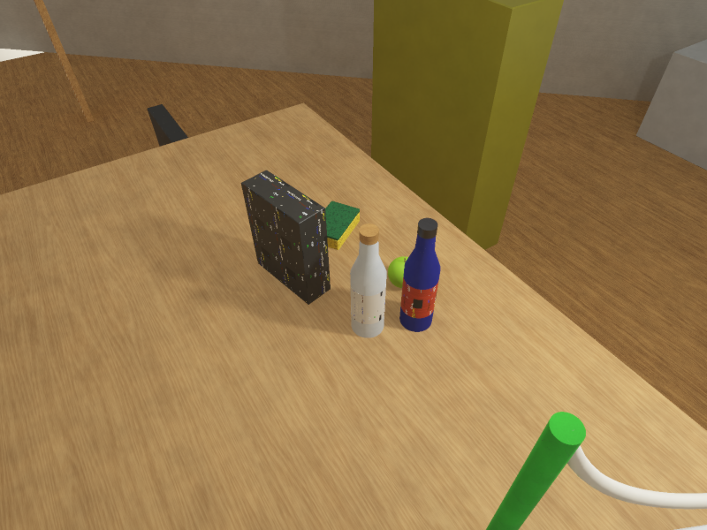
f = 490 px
distance camera to the sponge at column 340, row 223 (m)	1.045
the bottle at column 421, row 279 to the box at column 288, row 235 dist (m)	0.238
the point at column 282, row 261 distance from viewpoint (m)	0.910
